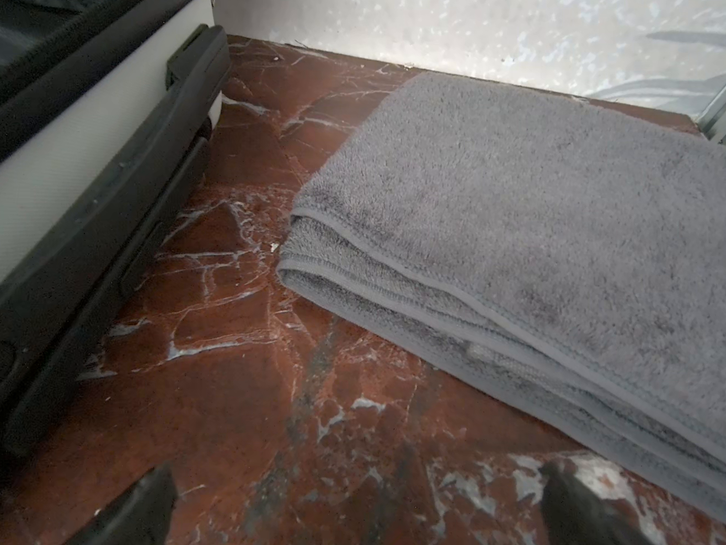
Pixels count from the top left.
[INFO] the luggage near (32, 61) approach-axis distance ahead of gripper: 6.2cm
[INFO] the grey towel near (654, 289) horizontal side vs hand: right
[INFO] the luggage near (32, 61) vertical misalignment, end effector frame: up: 9.0cm
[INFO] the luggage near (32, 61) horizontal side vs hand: left
